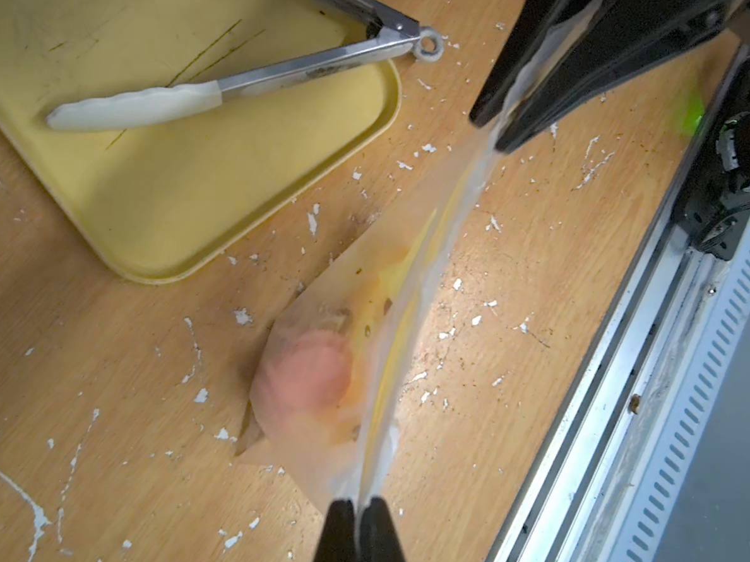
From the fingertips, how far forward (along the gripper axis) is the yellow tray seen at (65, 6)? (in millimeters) about 229 millimeters
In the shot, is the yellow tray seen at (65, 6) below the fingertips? no
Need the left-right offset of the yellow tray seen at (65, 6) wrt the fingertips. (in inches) left by 6.6 inches
